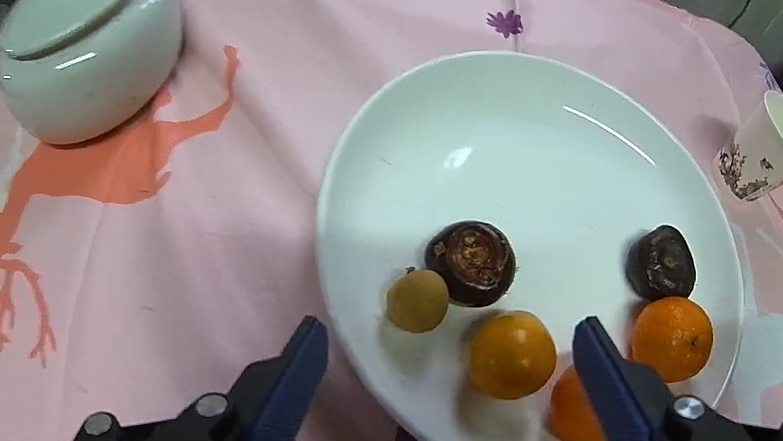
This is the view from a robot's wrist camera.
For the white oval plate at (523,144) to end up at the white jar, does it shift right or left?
Left.
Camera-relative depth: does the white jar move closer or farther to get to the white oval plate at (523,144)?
Farther.
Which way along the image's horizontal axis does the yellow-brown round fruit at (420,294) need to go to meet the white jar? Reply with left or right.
Left.
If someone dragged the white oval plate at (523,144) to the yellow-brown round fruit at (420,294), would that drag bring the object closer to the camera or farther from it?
Closer.
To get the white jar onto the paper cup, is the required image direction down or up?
Down.
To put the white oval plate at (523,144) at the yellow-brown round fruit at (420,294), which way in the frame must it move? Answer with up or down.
Down.
